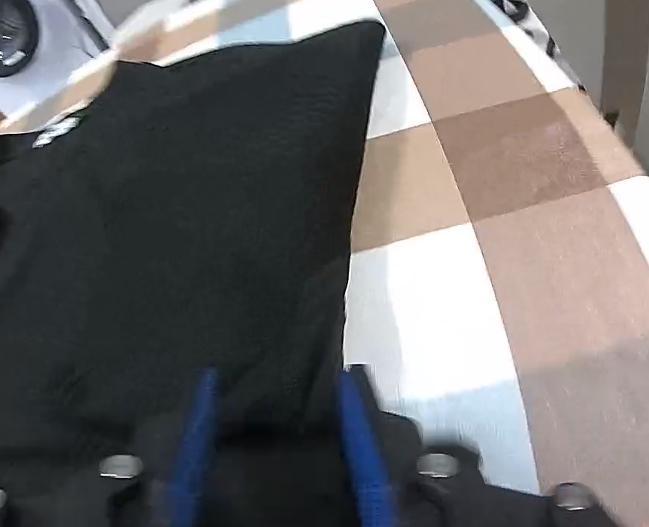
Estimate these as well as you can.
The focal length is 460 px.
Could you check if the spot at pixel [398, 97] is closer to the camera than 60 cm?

Yes.

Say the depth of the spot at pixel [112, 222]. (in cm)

24.7

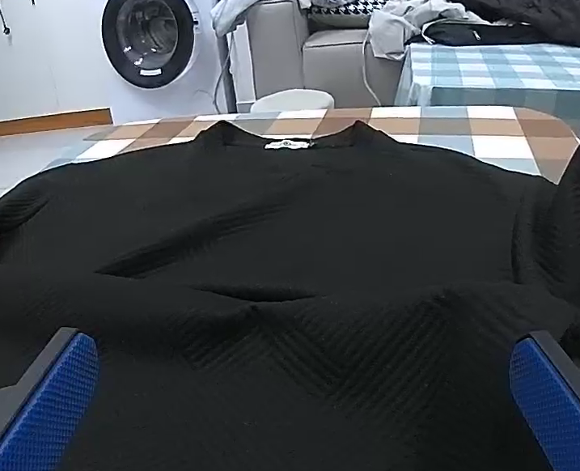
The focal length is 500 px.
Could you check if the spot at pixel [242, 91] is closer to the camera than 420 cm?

Yes.

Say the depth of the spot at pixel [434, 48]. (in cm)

158.3

